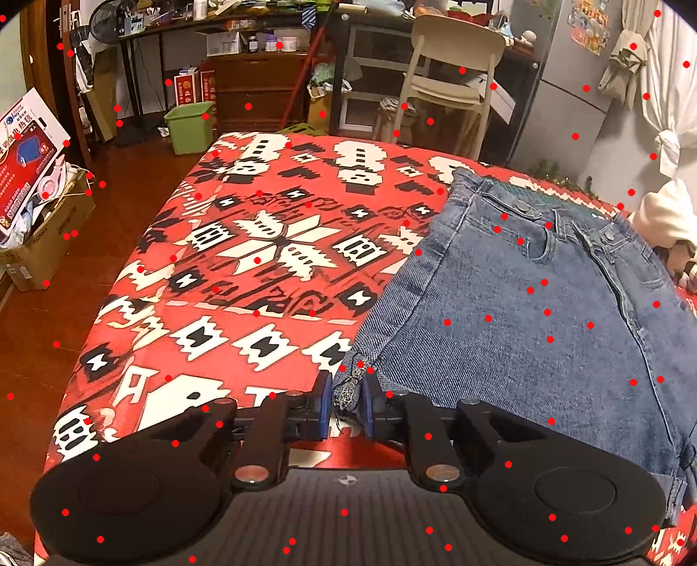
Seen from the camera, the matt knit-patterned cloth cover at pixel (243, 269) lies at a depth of two hundred thirty-seven millimetres.
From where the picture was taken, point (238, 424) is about eighty-eight millimetres away.
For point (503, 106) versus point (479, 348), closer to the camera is point (479, 348).
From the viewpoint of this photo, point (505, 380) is one hundred ninety-two millimetres away.
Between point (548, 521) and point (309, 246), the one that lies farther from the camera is point (309, 246).
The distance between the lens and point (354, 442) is one hundred sixty-five millimetres.
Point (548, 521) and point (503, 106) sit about one thousand seven hundred ninety-three millimetres from each other.
